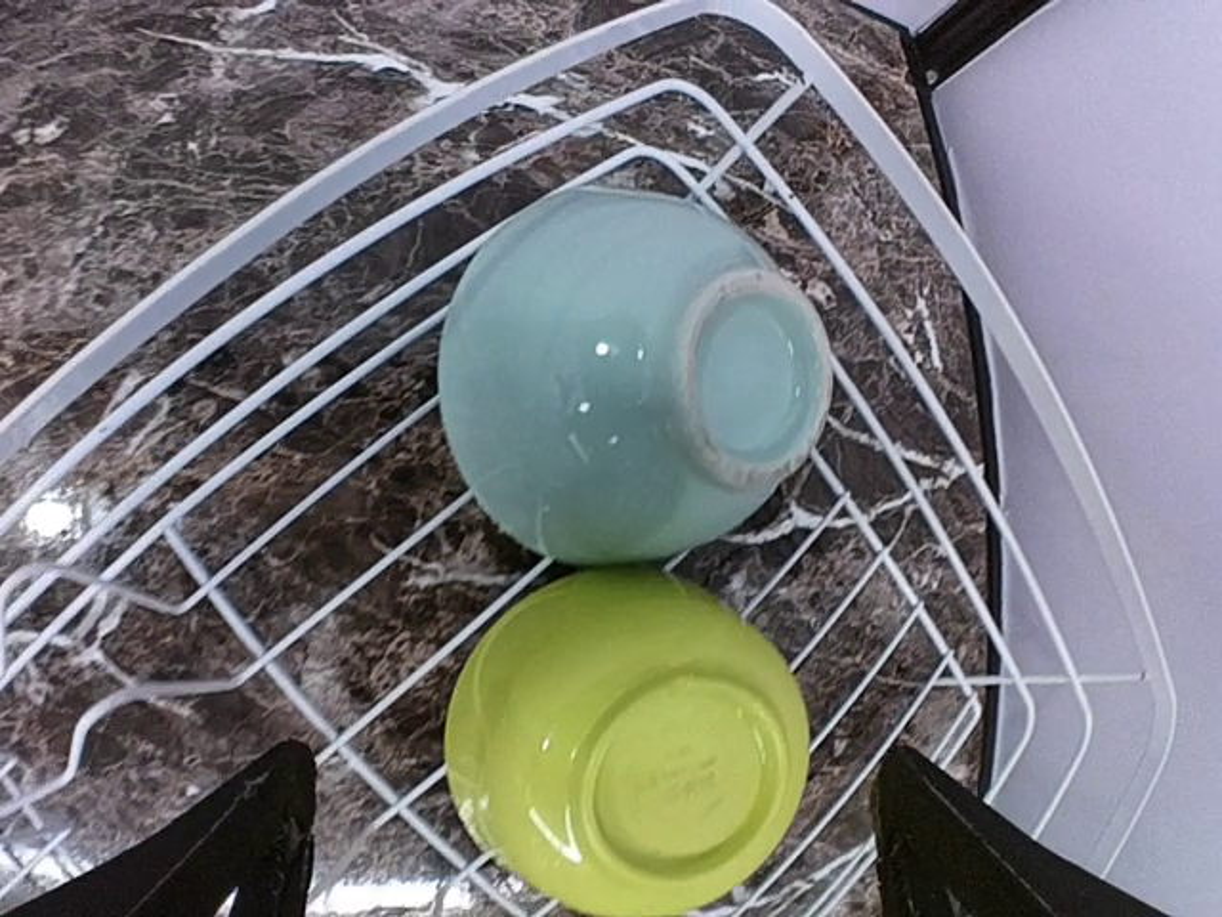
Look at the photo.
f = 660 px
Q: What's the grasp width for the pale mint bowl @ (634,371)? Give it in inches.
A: 4.0
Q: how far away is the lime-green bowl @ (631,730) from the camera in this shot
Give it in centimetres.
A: 15.1
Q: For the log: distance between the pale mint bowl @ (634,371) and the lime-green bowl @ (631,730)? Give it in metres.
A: 0.086
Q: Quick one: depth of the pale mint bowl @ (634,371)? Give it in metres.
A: 0.144
